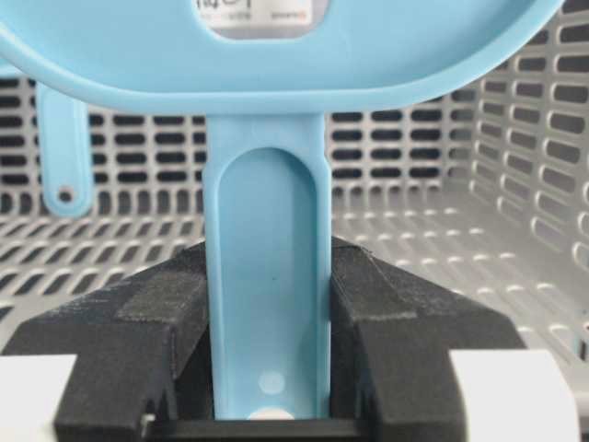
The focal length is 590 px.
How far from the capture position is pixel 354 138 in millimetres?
445

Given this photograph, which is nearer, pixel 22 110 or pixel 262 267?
pixel 262 267

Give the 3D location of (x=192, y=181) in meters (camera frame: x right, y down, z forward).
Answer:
(-0.068, -0.027, 0.439)

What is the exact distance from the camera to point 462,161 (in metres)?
0.44

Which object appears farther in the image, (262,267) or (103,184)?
(103,184)

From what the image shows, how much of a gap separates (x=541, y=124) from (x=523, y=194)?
4.6 cm

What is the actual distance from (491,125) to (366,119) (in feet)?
0.29

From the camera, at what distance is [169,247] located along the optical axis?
38.2 centimetres

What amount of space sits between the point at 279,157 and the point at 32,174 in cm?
35.7

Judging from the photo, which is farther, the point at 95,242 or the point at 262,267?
the point at 95,242

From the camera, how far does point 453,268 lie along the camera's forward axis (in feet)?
1.13

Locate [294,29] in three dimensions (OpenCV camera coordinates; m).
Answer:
(0.007, -0.110, 0.342)

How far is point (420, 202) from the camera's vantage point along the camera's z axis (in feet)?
1.43

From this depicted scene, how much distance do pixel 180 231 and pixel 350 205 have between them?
12.7 centimetres

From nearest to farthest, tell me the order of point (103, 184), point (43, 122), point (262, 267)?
point (262, 267), point (43, 122), point (103, 184)

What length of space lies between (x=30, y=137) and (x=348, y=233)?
23.8 centimetres

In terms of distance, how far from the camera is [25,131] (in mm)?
421

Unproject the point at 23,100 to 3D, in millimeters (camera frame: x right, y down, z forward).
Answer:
(-184, -83, 413)

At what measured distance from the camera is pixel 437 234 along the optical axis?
388 millimetres

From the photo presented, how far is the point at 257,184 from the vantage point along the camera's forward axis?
12.2cm

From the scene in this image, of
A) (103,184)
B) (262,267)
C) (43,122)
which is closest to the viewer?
(262,267)

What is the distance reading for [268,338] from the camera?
0.13 m

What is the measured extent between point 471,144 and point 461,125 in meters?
0.02
